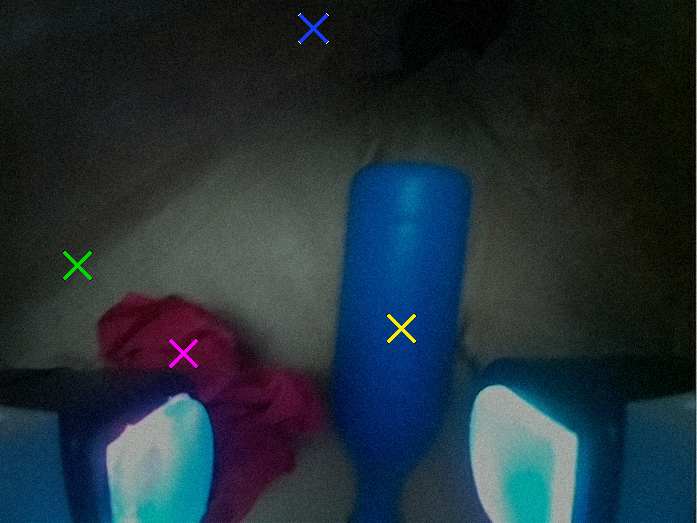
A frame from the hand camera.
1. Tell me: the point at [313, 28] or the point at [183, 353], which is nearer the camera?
The point at [183, 353].
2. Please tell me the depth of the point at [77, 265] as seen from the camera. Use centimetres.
Approximately 10.8 cm.
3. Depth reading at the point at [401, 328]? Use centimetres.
Approximately 8.7 cm.
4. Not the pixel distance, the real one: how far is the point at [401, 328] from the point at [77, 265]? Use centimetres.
Approximately 9.9 cm.
